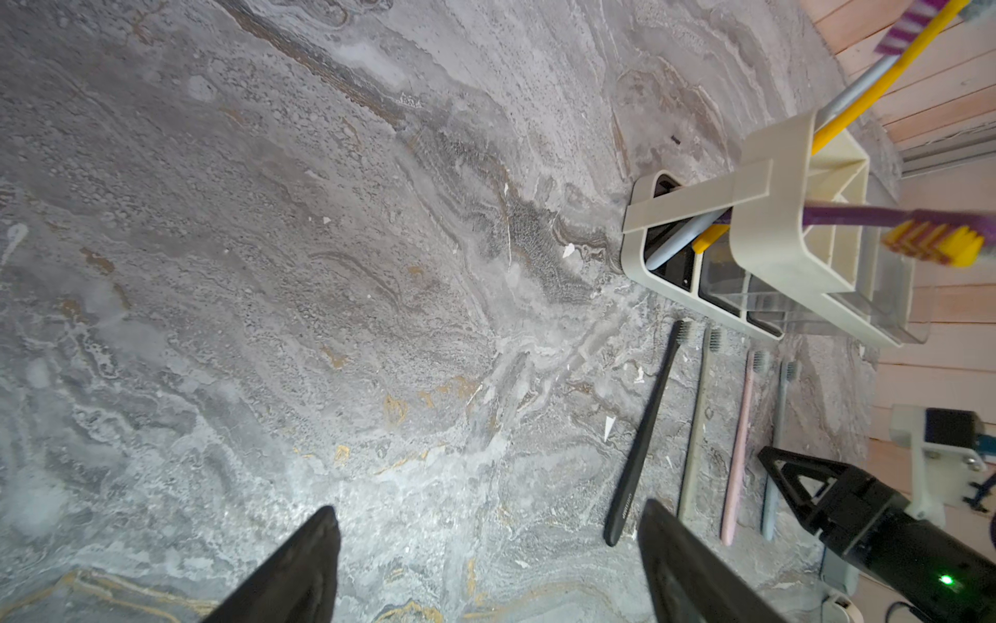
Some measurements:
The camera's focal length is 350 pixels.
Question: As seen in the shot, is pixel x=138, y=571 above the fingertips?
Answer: No.

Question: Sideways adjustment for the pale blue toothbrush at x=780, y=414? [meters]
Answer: Best guess: 0.324 meters to the right.

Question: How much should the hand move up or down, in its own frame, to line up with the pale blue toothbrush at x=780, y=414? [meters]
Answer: It's 0.174 meters down.

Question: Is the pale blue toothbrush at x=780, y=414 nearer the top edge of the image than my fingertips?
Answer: Yes.

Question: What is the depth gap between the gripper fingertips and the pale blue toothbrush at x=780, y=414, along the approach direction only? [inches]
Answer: Still 9.3 inches.

